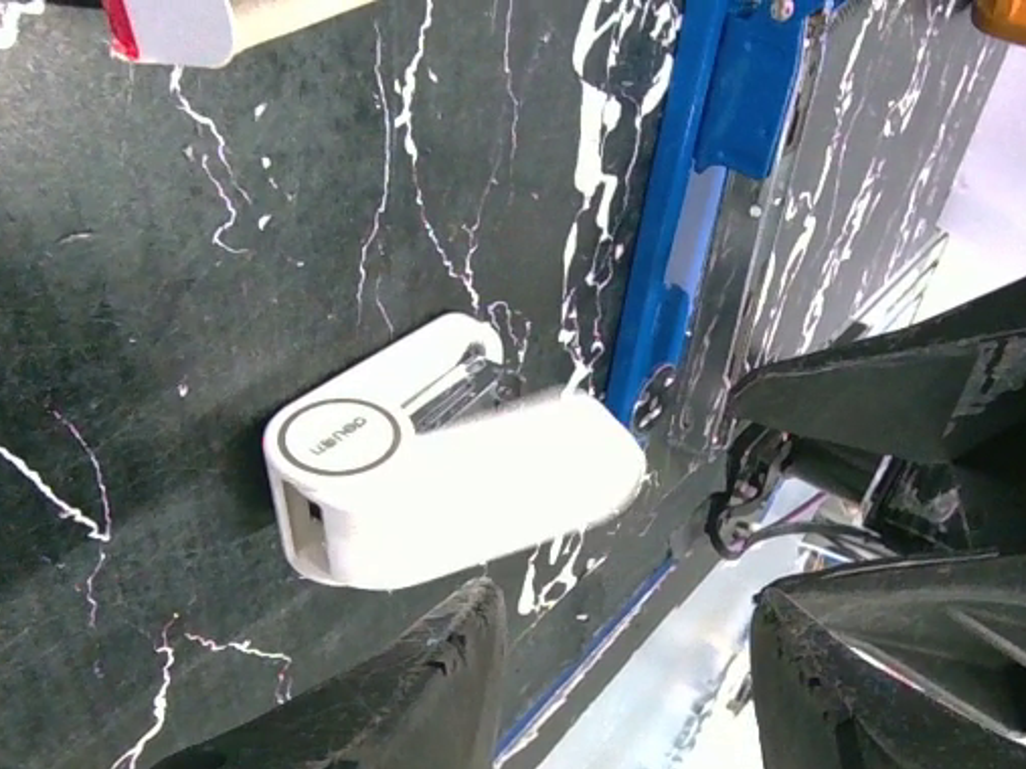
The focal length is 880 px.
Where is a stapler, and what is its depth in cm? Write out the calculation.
Position in the image: (436, 474)
Edges: (277, 506), (587, 395)
Span in the image = sqrt((587 - 277)^2 + (506 - 395)^2) = 329 px
True span ≈ 6.2 cm
Distance = focal length * true span / span in the image = 880 * 6.2 / 329 = 16.6 cm
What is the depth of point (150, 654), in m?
0.159
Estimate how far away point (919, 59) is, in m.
0.420
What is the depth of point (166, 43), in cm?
9.3
